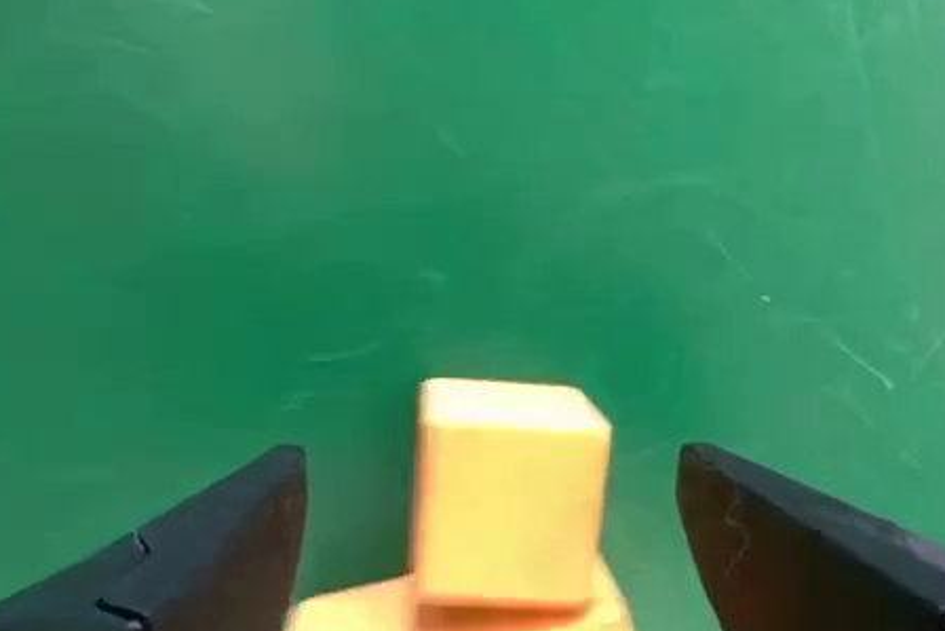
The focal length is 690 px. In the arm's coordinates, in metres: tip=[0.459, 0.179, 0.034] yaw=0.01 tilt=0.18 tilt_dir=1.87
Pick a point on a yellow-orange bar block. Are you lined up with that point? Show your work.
Yellow-orange bar block: pixel (513, 435)
Where the gripper would land: (511, 474)
Offset right in the picture ≈ 0.000 m
Offset up in the picture ≈ 0.006 m
Picture right, in the arm's axes = (cos(yaw), sin(yaw)) = (cos(0.01), sin(0.01)) = (1.000, 0.010)
Picture up, in the arm's axes = (-sin(yaw), cos(yaw)) = (-0.010, 1.000)
Move = offset right × picture right + offset up × picture up = 0.000 × (1.000, 0.010) + 0.006 × (-0.010, 1.000) = (0.000, 0.006) m
Target = tip + move = (0.459, 0.179) + (0.000, 0.006) = (0.459, 0.185) m
Length of the move = √(0.000² + 0.006²) = 0.006 m
Lined up (within 0.02 m)? 0.006 < 0.02, so yes
